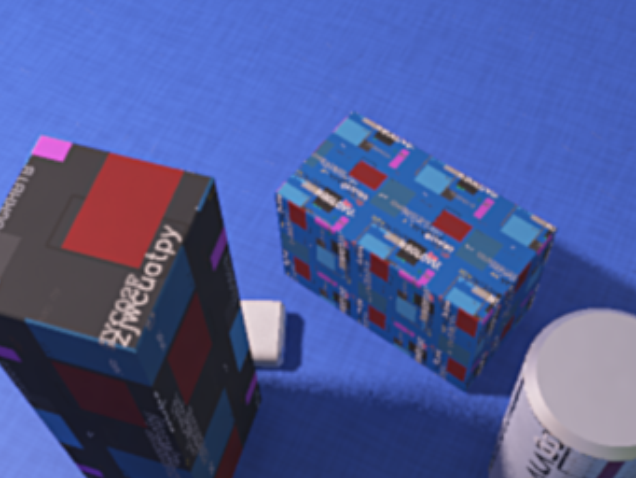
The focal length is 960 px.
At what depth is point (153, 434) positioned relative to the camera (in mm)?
371

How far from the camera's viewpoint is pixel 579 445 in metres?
0.361

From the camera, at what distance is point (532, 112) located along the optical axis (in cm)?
60.4

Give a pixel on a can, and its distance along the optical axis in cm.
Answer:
(588, 421), 36.4 cm

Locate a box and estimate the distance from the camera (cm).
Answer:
[120,322], 30.9 cm

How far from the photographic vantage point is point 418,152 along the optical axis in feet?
1.611

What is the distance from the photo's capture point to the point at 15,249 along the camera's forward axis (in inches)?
12.82

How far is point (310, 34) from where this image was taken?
646 mm
